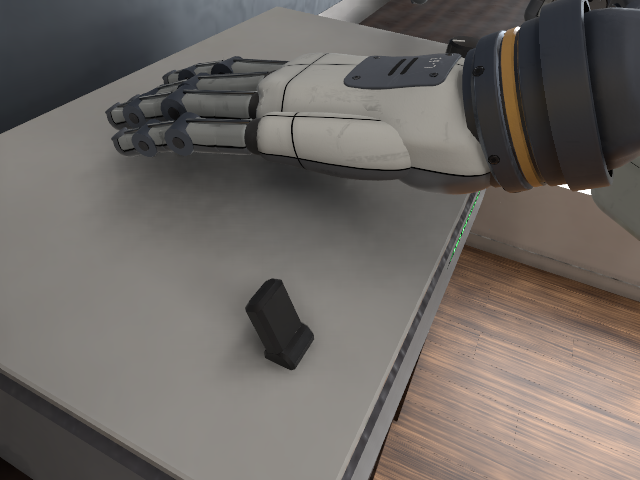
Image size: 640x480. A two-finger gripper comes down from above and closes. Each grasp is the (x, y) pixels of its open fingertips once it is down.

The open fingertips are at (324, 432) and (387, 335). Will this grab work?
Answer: No

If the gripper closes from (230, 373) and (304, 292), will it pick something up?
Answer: Yes

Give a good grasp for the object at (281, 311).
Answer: [[231, 313], [319, 351]]

